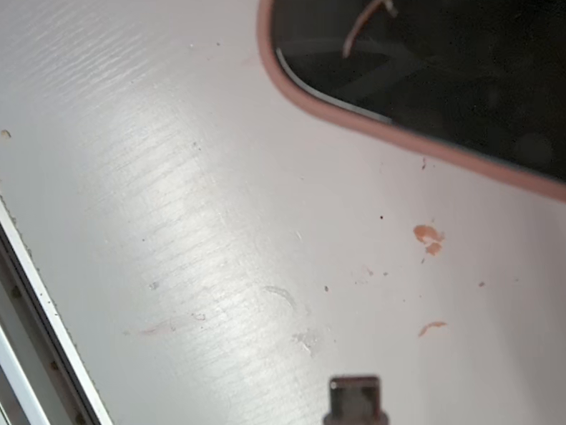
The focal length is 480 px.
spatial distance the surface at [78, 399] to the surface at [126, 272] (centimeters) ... 6.0
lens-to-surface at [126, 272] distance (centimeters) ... 21.9
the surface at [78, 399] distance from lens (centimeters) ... 22.9
